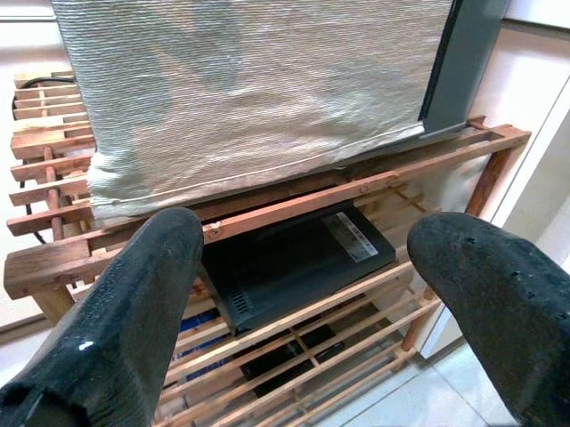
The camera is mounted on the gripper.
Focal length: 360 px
[request] Which object, point (x=291, y=31) or the black flat box at (x=294, y=258), has more distance to the camera?
[reply] the black flat box at (x=294, y=258)
[request] How far into the scene is point (x=384, y=88), counting from the camera? Round it.
[reply] 0.33 meters
[request] Depth reading at point (x=524, y=70)? Round it.
[reply] 0.48 meters
[request] Roughly how far is point (x=342, y=156) from the black flat box at (x=294, y=258) in the actual scene? Round it.
[reply] 0.18 meters
[request] Tell me the distance from the viewpoint to point (x=365, y=391). Round it.
[reply] 0.83 meters
